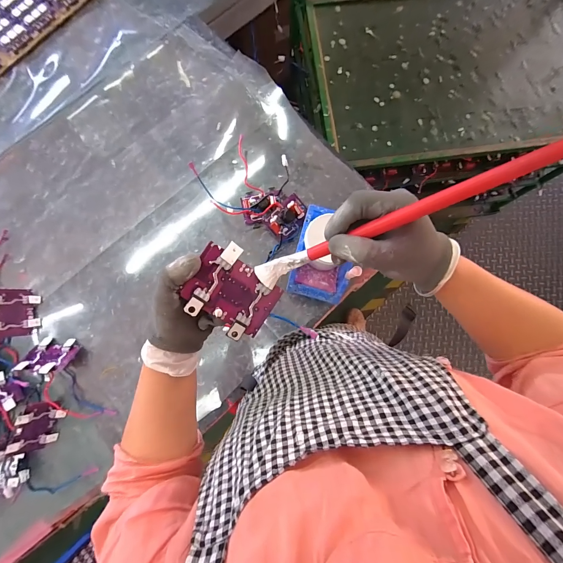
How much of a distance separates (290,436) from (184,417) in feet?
0.530

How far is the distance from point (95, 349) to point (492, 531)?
0.707 m

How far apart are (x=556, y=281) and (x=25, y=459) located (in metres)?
2.093

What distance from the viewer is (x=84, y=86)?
2.441 ft

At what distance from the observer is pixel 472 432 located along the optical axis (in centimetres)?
19.2

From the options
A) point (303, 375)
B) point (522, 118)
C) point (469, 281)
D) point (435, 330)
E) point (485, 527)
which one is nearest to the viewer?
point (485, 527)

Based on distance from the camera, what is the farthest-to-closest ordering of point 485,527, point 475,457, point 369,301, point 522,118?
point 369,301, point 522,118, point 475,457, point 485,527

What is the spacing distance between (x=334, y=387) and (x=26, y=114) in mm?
937

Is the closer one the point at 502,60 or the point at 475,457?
the point at 475,457

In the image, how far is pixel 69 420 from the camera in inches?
24.70

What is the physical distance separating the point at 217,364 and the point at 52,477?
0.415 m

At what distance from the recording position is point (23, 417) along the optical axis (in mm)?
564

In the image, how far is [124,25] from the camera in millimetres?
759

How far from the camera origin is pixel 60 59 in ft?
2.442

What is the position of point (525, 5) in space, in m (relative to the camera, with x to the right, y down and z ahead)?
(0.729, -0.823, 0.845)

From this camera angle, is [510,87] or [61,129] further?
[510,87]

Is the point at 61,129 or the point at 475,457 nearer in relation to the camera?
the point at 475,457

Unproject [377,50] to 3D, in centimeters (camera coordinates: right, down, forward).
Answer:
(28.5, -68.0, 84.5)

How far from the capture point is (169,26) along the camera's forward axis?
739mm

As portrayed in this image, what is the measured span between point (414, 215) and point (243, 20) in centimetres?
96.5

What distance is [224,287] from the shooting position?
0.312 metres

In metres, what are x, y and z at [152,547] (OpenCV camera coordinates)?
(-0.102, 0.211, 0.234)

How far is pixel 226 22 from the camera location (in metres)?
0.807
